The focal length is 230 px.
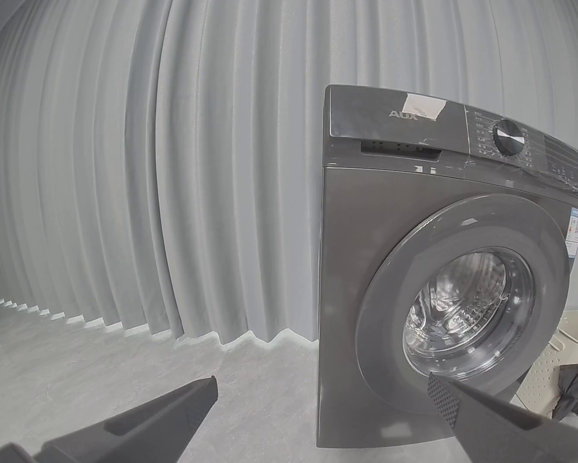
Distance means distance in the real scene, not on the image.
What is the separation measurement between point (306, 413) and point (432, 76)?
4.450 feet

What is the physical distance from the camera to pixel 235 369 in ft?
2.659

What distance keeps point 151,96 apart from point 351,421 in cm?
126.7

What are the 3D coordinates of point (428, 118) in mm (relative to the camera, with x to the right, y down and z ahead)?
(195, -172, 279)

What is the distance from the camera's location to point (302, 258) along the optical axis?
35.10 inches

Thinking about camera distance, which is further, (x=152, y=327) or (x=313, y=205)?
(x=152, y=327)

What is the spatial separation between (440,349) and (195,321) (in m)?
1.000

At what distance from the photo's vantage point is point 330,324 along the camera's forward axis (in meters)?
0.366

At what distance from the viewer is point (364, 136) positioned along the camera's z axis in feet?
0.957

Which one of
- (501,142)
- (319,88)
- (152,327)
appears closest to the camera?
(501,142)

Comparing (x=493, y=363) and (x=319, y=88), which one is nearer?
(x=493, y=363)

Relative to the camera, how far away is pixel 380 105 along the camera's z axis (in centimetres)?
28.9

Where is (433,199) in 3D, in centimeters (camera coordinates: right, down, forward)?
(21.6, -5.4, 30.2)

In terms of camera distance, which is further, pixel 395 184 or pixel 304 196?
pixel 304 196

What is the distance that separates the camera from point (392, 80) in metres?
0.751

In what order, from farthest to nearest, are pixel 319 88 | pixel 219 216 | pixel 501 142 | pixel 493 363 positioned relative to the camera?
pixel 219 216 → pixel 319 88 → pixel 493 363 → pixel 501 142

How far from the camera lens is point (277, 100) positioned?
0.820 metres

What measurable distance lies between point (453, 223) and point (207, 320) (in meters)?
1.066

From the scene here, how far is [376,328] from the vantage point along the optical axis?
32.4 centimetres

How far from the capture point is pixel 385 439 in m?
0.412

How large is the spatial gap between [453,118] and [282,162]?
639 mm

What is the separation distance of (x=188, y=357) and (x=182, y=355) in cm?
4.0

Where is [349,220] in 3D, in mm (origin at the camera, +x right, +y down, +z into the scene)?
(89, -17, 329)
